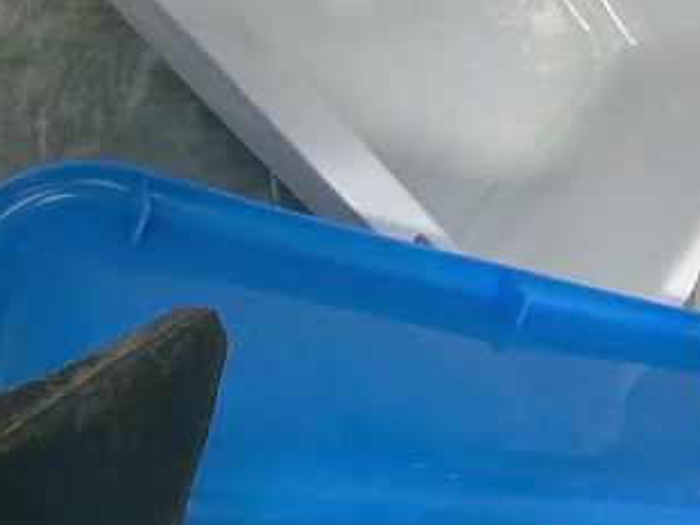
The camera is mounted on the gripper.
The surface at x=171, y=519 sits 13 cm from the camera.
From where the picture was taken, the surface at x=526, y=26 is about 56 cm away.
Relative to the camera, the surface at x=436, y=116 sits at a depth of 53 cm.
